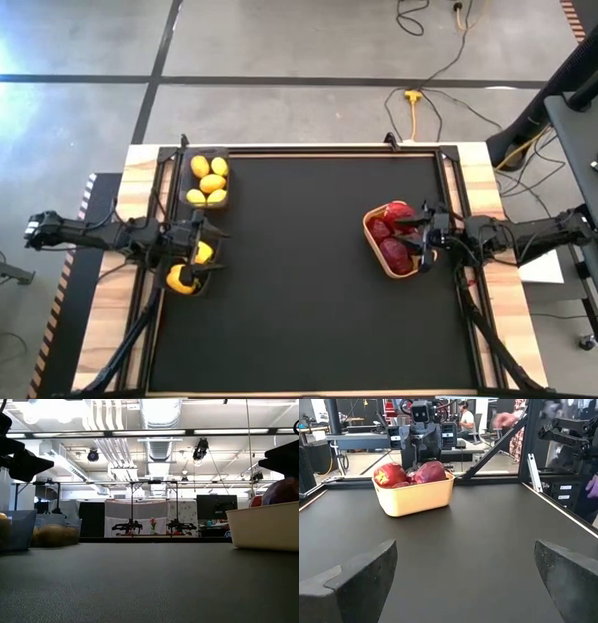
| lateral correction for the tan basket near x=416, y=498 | Left |
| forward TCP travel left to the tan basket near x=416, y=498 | 389 millimetres |
